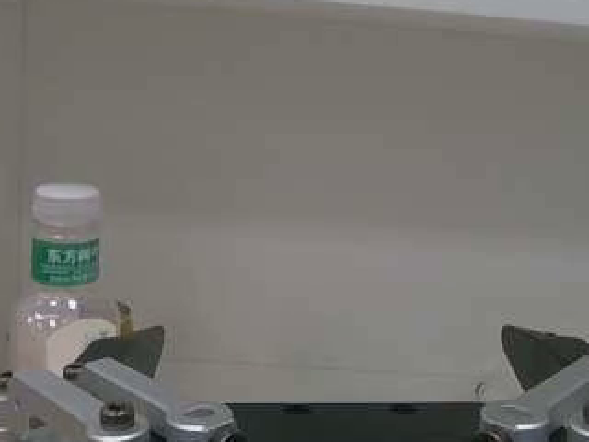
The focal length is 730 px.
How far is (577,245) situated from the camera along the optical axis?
0.686m

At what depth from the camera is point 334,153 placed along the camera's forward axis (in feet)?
2.152

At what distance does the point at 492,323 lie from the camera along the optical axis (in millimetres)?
699

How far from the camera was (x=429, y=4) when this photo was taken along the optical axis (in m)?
0.400

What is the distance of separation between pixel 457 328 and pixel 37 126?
1.413 feet

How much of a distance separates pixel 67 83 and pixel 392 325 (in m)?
0.372

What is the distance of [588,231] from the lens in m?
0.683

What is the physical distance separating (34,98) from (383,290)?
1.187 feet

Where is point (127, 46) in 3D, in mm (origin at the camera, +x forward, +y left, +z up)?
(626, 146, 152)

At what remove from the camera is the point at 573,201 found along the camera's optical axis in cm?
67.5

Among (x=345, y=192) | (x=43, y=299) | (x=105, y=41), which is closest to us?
(x=43, y=299)

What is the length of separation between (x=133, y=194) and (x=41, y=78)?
0.129m

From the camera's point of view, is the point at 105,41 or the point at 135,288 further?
the point at 135,288

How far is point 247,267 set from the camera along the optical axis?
679 mm

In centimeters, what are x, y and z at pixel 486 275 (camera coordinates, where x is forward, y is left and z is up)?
(69.0, -18.1, -5.1)

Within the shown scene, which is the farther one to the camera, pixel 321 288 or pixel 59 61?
pixel 321 288

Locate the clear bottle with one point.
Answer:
[63, 286]

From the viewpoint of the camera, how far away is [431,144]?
2.156ft
